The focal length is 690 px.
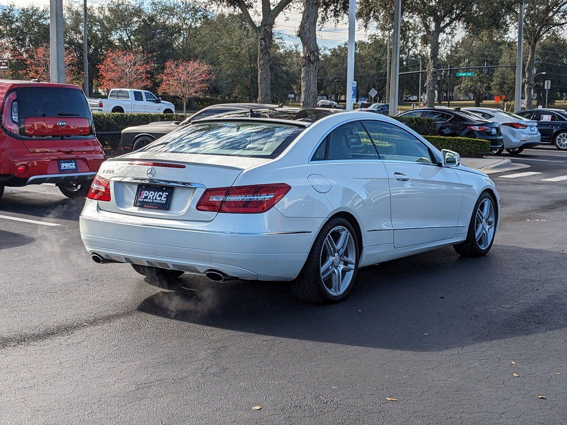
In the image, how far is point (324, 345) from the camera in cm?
471

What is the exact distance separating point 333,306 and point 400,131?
2117mm

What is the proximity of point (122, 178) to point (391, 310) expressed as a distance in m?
2.39

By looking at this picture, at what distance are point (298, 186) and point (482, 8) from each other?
1462 inches

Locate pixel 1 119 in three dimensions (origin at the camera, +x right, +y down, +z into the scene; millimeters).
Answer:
(-4077, -1349, 10031)

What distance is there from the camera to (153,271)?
6355 mm

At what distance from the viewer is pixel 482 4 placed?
126 ft

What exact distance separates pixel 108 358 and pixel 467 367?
7.39ft

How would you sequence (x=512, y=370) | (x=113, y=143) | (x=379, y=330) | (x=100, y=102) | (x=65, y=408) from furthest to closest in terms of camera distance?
(x=100, y=102) → (x=113, y=143) → (x=379, y=330) → (x=512, y=370) → (x=65, y=408)

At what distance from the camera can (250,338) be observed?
4.80 metres

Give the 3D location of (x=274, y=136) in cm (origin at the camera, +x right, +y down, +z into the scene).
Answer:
(-7, -63, 573)

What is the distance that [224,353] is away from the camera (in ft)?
14.7

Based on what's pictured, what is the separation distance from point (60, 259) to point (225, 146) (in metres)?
2.61

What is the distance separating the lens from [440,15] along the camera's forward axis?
39.8 m

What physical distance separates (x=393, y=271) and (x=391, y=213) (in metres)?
1.02

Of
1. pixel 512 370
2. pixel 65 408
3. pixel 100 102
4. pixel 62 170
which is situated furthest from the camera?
pixel 100 102

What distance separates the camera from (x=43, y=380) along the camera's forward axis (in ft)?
13.1

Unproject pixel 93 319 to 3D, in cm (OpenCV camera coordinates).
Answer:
(-142, 80, 520)

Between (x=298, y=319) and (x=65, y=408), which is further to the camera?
(x=298, y=319)

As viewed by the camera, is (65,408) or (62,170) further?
(62,170)

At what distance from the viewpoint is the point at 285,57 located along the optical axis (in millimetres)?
77812

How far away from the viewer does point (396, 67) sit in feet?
84.9

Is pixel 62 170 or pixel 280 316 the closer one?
pixel 280 316
